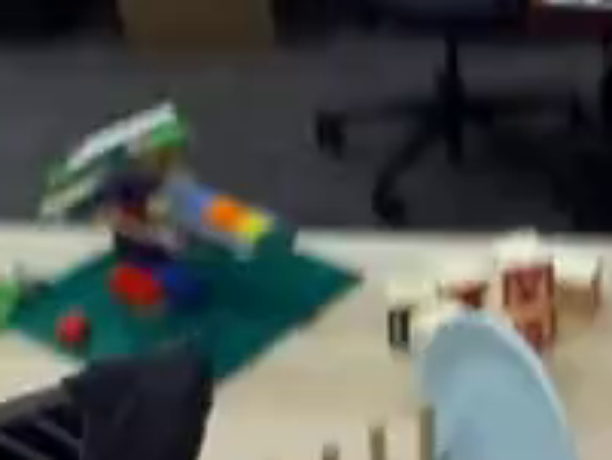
- How far does the camera sit from the sky-blue plate at (494, 446)?
- 1.5ft
- How far is the spot at (306, 4) from where the picture was taken?
- 12.2ft
- Roughly how far is the spot at (306, 4) from the sky-blue plate at (494, 446) in the actual scene?
- 11.0ft
- closer to camera: the spot at (531, 117) or the spot at (473, 354)?
- the spot at (473, 354)
- Am I right that the spot at (95, 105) is closer to the camera than the spot at (339, 169), or not? True or false?
- false
- Let me know the depth of the spot at (549, 345).
- 2.0ft
- For this image, determine the depth of the spot at (601, 162).
- 8.5ft
- Work out how far the spot at (95, 105) is from the spot at (473, 354).
- 9.2ft
